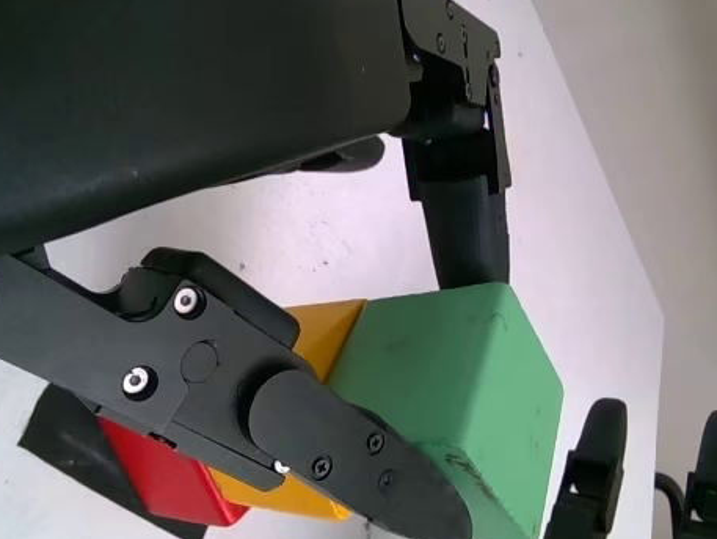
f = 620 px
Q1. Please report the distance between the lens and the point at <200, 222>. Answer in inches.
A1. 9.4 inches.

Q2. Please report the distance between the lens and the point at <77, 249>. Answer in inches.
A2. 7.9 inches.

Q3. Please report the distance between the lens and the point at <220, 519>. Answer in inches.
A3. 8.0 inches.

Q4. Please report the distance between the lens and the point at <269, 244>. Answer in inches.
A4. 10.6 inches.

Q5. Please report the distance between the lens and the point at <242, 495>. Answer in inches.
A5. 7.5 inches.

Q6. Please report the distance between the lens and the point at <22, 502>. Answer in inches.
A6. 7.6 inches.

